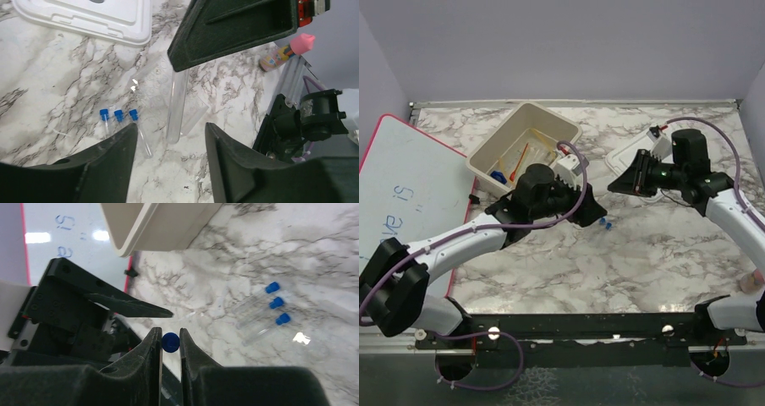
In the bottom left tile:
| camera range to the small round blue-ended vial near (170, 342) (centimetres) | 13 |
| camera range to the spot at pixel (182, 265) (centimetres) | 42 |
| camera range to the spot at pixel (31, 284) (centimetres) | 59 |
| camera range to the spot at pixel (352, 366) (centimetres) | 22 |
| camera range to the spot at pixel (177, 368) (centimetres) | 45 |
